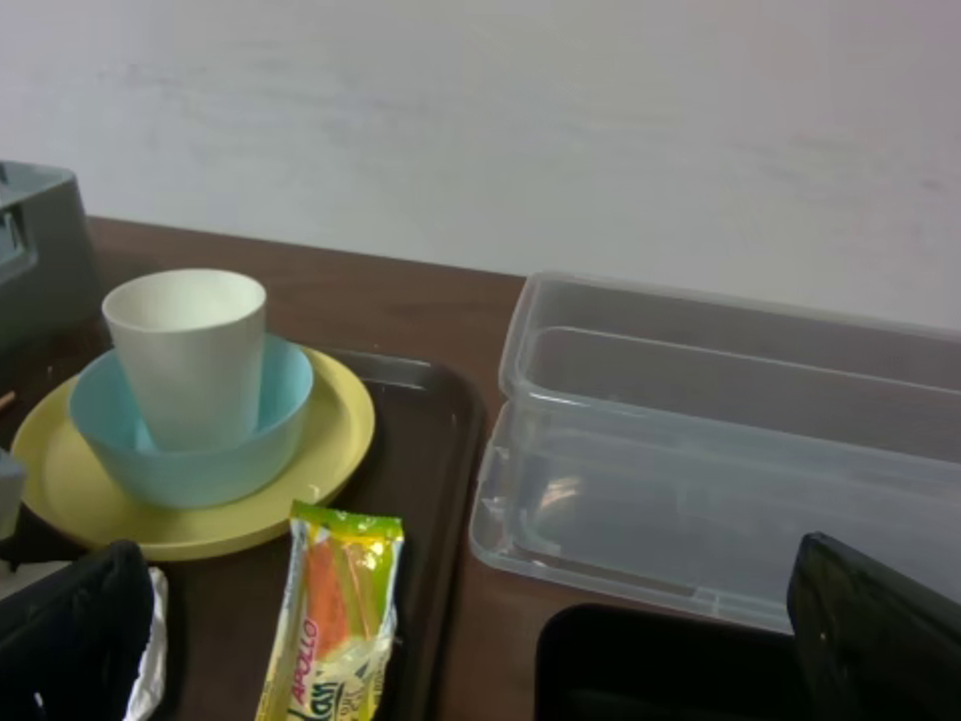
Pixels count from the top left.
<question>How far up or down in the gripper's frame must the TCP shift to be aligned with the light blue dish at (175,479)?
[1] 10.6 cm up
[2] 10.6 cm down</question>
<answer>2</answer>
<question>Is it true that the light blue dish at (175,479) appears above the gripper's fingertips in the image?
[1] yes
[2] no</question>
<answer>1</answer>
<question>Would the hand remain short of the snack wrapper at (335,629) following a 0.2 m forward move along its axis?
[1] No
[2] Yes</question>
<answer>1</answer>
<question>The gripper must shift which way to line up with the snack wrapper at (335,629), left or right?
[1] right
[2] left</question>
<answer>2</answer>
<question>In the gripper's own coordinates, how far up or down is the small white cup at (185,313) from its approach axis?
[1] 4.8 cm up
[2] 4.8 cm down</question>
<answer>2</answer>
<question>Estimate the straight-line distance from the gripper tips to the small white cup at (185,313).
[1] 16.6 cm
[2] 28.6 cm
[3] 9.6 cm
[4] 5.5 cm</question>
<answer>2</answer>
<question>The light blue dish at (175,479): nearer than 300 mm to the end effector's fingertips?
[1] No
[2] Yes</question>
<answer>2</answer>
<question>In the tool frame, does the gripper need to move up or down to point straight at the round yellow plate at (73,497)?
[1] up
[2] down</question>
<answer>2</answer>
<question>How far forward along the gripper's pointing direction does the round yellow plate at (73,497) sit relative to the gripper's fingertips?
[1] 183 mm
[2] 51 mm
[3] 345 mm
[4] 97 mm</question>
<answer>1</answer>
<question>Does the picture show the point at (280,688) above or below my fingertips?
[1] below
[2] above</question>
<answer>1</answer>
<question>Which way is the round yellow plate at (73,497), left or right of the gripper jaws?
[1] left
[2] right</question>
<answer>1</answer>
